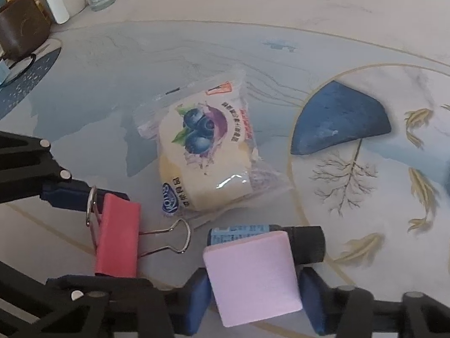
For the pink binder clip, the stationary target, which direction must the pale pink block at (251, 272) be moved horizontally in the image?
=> Left
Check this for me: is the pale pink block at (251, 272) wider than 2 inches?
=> No
